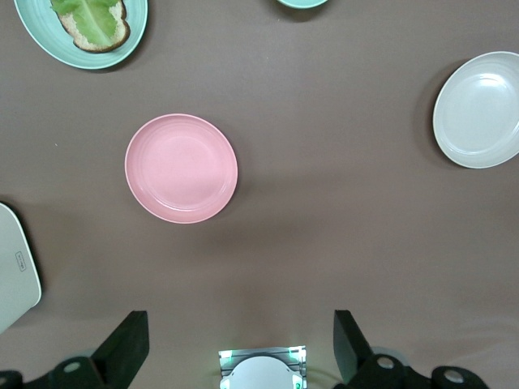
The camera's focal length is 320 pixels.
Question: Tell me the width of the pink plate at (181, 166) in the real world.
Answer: 197 millimeters

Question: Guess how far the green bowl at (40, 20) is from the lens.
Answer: 490 millimeters

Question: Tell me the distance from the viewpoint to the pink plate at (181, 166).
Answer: 574 millimeters

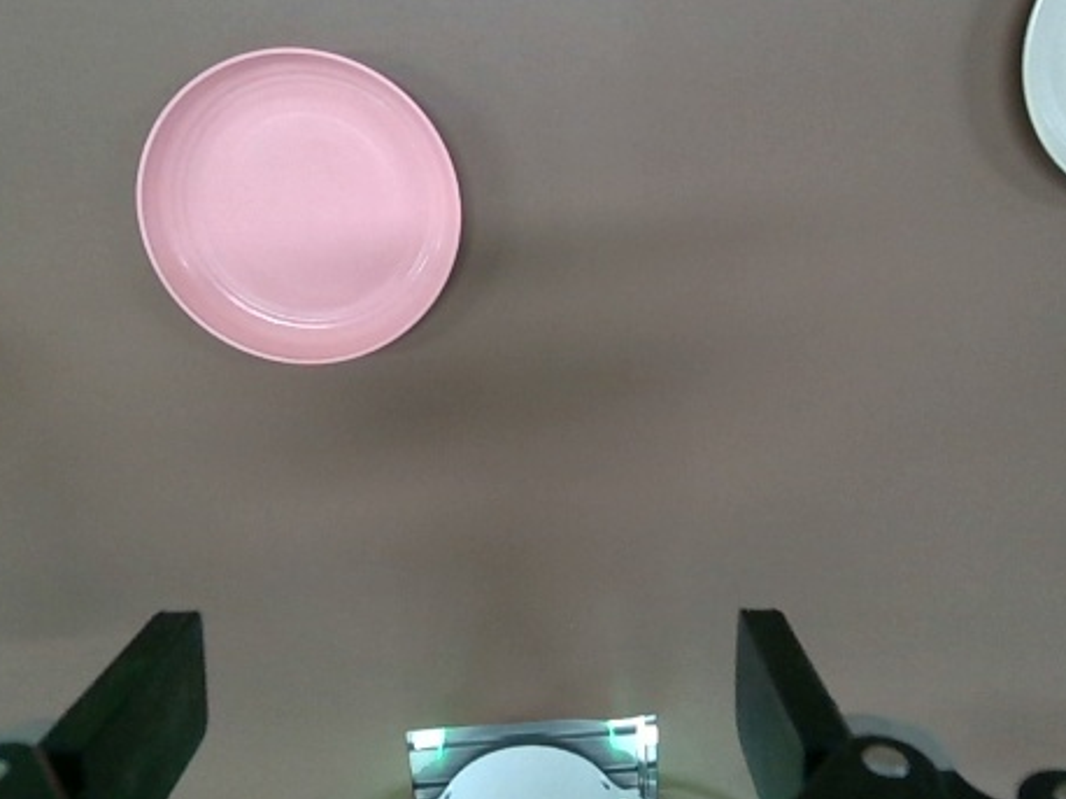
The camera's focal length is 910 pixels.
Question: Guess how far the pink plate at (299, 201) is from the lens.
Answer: 574 millimeters

